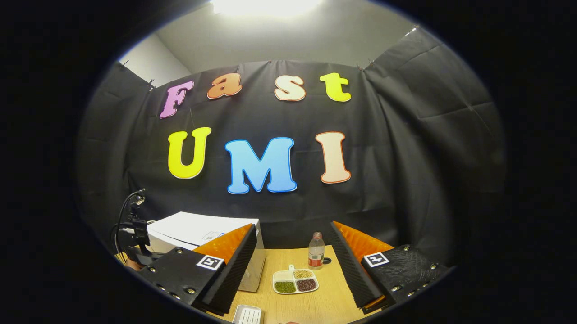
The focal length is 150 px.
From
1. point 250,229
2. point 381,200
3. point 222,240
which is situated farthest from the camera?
point 381,200

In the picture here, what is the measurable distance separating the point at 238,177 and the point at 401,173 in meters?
0.839

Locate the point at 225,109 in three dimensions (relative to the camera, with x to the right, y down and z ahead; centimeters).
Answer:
(-36.1, -35.5, 69.9)

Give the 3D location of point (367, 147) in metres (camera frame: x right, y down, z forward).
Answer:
(0.440, -0.112, 0.727)

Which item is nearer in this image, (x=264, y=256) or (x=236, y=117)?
(x=264, y=256)

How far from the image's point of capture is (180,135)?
652mm

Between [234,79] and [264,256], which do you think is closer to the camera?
[264,256]

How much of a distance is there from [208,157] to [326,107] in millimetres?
723

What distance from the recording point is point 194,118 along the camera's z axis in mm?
673

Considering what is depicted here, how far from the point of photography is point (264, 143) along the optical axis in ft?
2.337

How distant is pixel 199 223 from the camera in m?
0.428

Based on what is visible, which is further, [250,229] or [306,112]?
[306,112]

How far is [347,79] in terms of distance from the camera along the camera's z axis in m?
0.784

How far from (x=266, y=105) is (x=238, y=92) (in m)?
0.209

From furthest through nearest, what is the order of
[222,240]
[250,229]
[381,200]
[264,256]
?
1. [381,200]
2. [264,256]
3. [250,229]
4. [222,240]

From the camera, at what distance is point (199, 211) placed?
636 mm

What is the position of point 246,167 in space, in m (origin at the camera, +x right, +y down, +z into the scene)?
(-0.213, 0.016, 0.692)

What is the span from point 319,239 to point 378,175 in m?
0.510

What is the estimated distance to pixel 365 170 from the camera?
71.0 centimetres

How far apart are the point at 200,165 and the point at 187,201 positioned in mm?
247

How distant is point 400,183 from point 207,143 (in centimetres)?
104.9

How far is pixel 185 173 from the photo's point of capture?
63.8cm

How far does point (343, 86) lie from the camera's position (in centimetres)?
78.1
